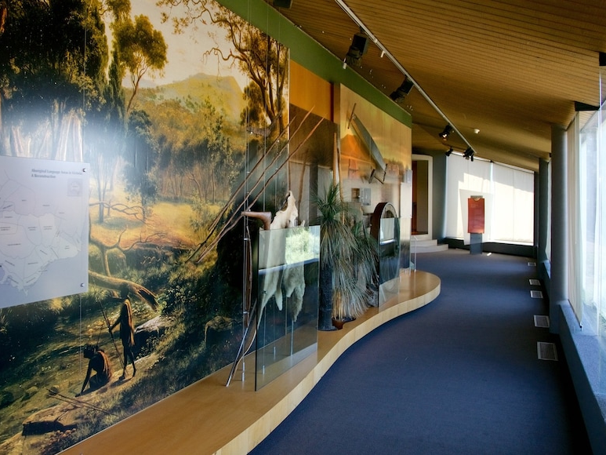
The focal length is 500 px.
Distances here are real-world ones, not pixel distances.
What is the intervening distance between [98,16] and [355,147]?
5.37m

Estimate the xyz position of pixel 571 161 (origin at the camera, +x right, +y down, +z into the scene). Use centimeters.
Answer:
(327, -80, 627)

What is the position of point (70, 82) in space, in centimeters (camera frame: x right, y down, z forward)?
(-132, -82, 277)

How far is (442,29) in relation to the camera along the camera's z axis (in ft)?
14.5

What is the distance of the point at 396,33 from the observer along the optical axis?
17.0ft

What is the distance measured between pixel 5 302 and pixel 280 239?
2134 mm

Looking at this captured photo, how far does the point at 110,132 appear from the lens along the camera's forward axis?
10.0ft

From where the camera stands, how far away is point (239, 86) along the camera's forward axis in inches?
179

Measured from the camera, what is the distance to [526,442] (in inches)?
140

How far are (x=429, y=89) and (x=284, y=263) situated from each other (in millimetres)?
4776

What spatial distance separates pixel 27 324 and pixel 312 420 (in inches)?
87.6

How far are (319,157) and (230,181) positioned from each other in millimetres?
2215

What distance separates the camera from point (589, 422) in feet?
11.4

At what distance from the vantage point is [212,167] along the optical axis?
4128 millimetres

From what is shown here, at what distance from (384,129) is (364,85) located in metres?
1.28

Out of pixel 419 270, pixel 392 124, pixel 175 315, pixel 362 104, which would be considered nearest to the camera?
pixel 175 315

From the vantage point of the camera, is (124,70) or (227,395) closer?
(124,70)

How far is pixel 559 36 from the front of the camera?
364 centimetres

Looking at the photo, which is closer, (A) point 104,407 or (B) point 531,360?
(A) point 104,407

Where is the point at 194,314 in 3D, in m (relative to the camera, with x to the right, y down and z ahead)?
(-0.87, 0.69, 3.95)

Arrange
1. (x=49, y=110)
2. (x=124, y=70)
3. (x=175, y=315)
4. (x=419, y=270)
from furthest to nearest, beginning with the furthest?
(x=419, y=270)
(x=175, y=315)
(x=124, y=70)
(x=49, y=110)

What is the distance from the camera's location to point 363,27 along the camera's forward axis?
5228 mm

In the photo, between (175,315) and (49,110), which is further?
(175,315)
